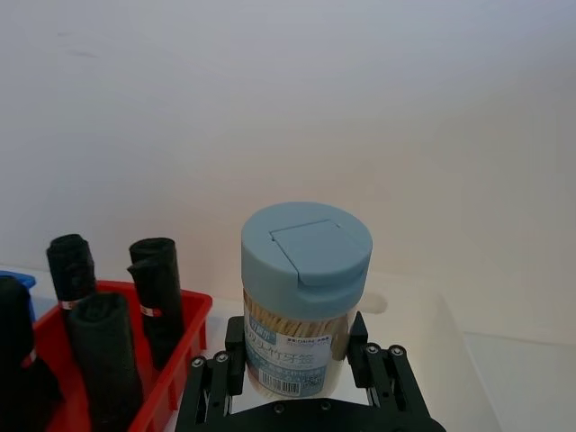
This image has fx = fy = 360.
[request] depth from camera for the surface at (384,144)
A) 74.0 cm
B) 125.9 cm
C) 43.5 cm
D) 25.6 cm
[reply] C) 43.5 cm
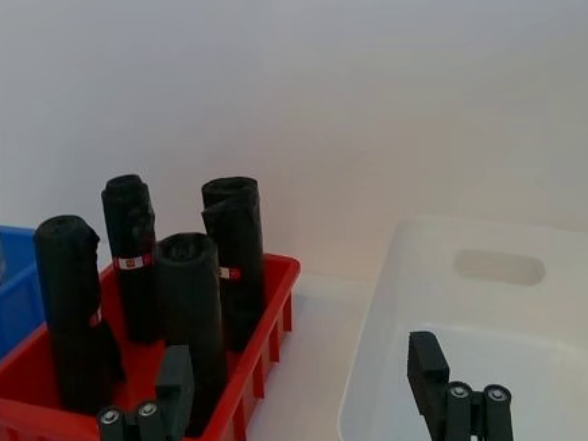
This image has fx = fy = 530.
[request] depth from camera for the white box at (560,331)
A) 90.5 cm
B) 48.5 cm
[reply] B) 48.5 cm
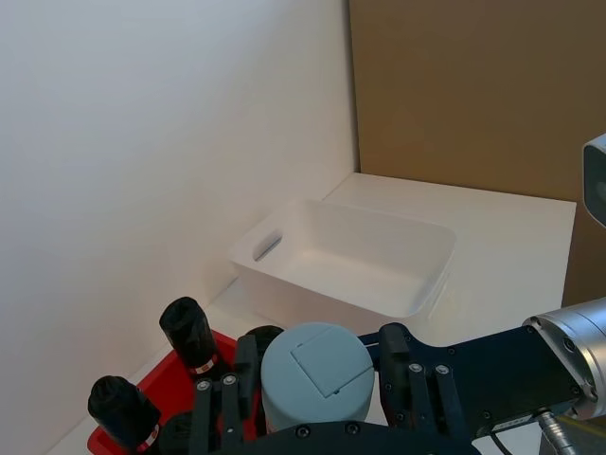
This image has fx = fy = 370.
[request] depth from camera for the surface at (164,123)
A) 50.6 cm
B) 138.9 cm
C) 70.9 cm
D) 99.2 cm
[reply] A) 50.6 cm
